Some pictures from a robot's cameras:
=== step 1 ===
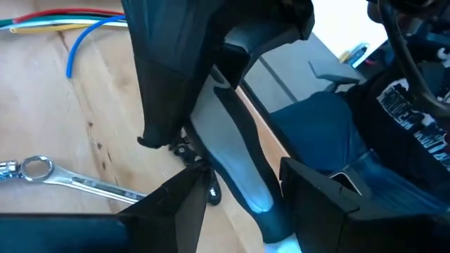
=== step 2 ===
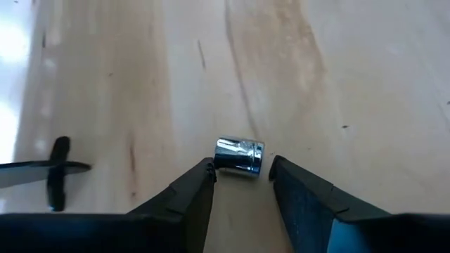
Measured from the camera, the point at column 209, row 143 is 114 mm away.
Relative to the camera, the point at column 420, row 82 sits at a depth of 111 mm.
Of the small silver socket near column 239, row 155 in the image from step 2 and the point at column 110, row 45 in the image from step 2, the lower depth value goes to the small silver socket near column 239, row 155 in the image from step 2.
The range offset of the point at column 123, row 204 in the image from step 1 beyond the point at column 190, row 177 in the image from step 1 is 118 mm.
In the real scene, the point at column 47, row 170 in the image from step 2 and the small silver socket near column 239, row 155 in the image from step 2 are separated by 95 mm, point to point.
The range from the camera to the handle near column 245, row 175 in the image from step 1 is 97 mm.
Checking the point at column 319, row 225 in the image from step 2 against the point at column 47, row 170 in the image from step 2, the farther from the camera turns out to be the point at column 47, row 170 in the image from step 2.
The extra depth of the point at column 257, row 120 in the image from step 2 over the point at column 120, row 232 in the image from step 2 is 79 mm.
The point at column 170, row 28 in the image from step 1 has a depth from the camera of 75 mm.
